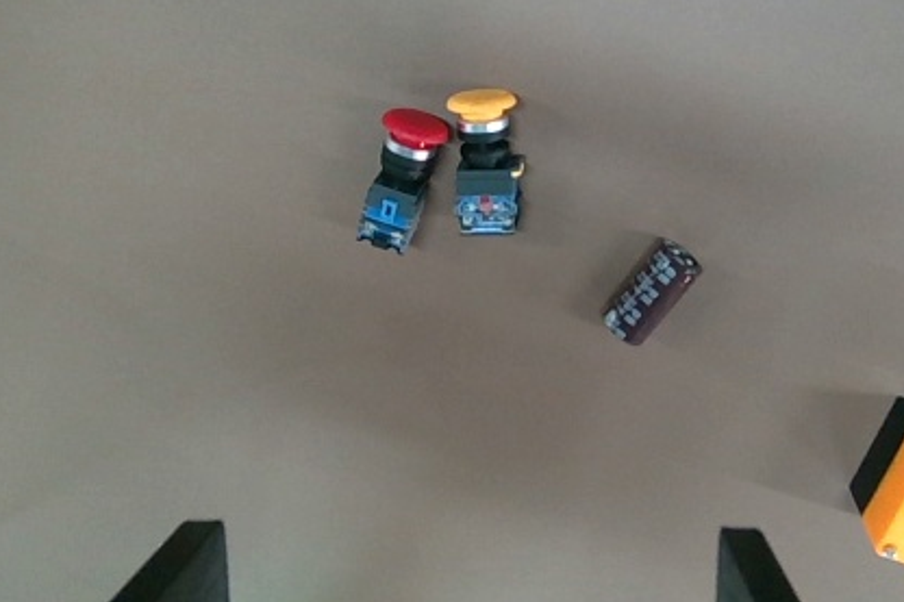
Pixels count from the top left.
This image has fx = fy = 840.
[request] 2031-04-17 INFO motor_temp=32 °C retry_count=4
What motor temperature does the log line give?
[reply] The log line gives a motor temperature of 32 °C.
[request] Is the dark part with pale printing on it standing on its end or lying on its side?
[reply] It is lying on its side.
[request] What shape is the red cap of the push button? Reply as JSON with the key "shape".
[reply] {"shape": "mushroom"}
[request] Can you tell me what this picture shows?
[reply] It shows a few electrical parts on a plain greyish surface, including a red and a yellow push button and a dark printed component, with part of an orange and black object at the right edge and two dark gripper fingers at the bottom.
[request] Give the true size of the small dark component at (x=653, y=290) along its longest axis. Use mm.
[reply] 64 mm.
